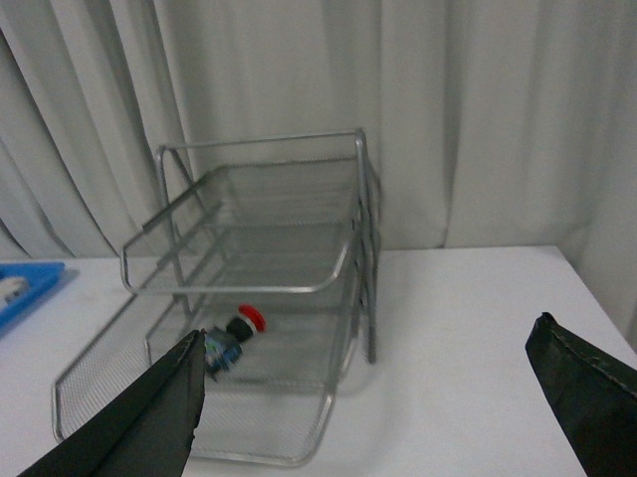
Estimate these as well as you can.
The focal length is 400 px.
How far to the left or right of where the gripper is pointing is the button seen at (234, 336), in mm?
From here, 91 millimeters left.
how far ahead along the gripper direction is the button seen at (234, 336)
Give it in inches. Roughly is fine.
8 inches.
